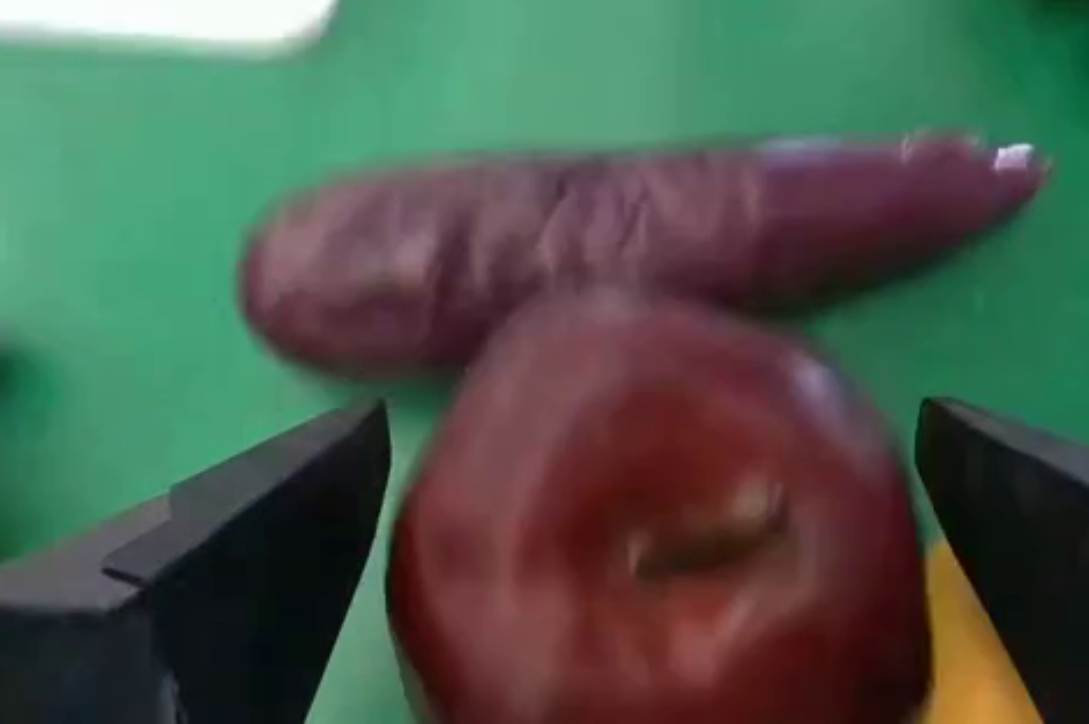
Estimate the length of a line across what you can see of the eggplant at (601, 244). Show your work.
Physical size: about 16.1 cm
Edge pixels: (239, 294), (1040, 185)
Size in pixels = sqrt((1040 - 239)^2 + (294 - 185)^2) = 808 px
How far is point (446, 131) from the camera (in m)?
0.184
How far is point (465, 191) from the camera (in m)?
0.132
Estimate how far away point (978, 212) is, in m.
0.149
